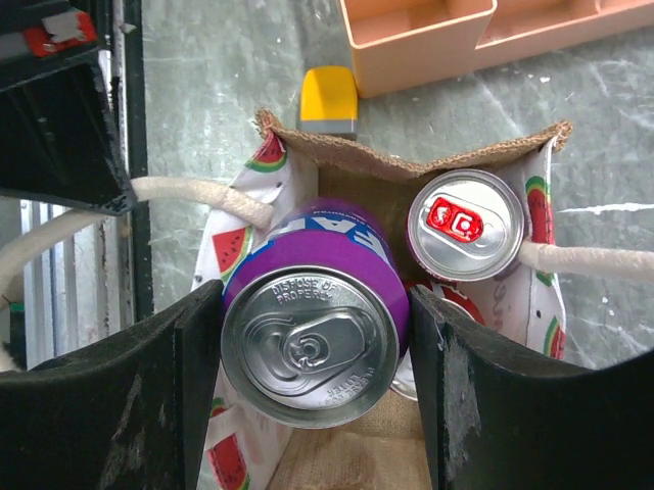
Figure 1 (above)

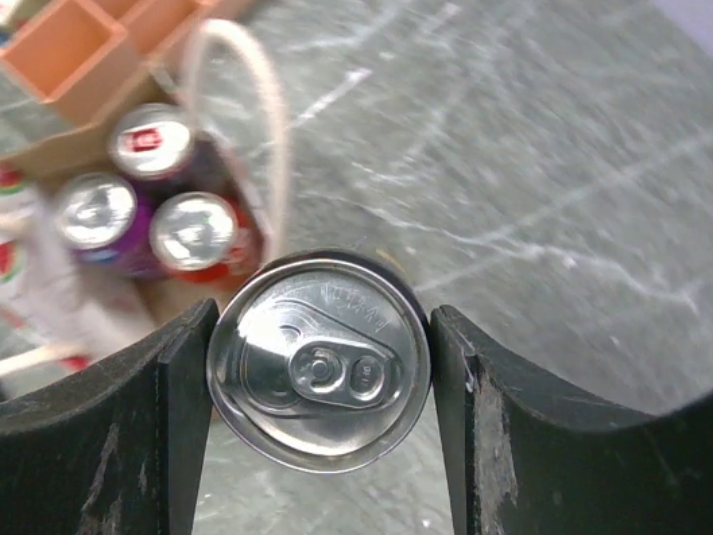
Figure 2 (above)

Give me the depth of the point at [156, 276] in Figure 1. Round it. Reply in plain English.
The depth is 34 centimeters.
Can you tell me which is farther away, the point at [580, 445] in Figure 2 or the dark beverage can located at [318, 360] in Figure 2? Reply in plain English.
Farther: the dark beverage can located at [318, 360] in Figure 2
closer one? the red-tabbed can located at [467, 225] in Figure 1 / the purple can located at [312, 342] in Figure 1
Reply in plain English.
I'd say the purple can.
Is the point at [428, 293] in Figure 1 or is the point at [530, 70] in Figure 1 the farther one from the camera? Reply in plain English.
It would be the point at [530, 70] in Figure 1.
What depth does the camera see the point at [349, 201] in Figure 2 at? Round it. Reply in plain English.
About 48 centimeters.
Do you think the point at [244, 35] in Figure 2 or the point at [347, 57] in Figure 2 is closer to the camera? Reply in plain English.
The point at [244, 35] in Figure 2 sits closer.
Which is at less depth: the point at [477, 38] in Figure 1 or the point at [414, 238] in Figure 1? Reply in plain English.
The closer one is the point at [414, 238] in Figure 1.
